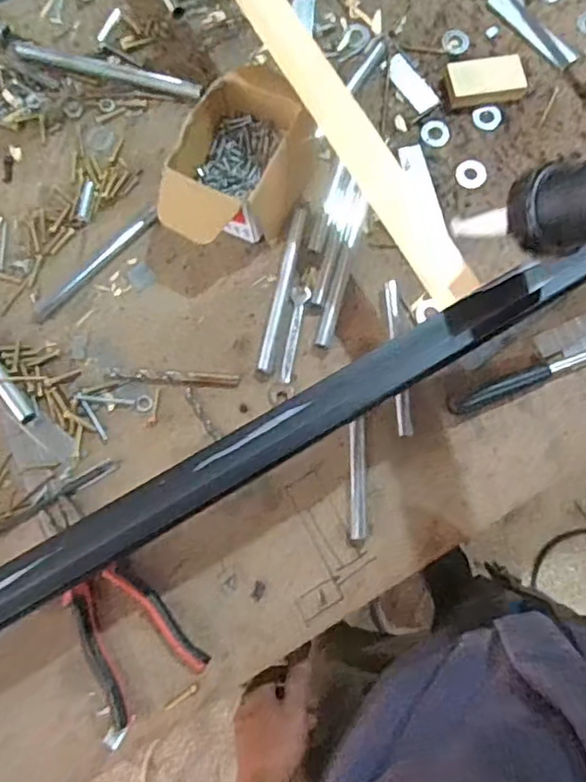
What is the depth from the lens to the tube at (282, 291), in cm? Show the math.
Edges: (305, 204), (264, 378)
True size parallel to the image plane ≈ 17.6 cm
Apparent size = √((305 - 264)² + (378 - 204)²) = 179 px
Focal length ≈ 620 px
Distance from the camera = focal length · true size / apparent size = 620 · 17.6 / 179 = 61.0 cm
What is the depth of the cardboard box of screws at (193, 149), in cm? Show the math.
Edges: (249, 65), (249, 242)
True size parallel to the image plane ≈ 17.4 cm
Apparent size = 242 - 65 = 177 px
Distance from the camera = focal length · true size / apparent size = 620 · 17.4 / 177 = 60.9 cm
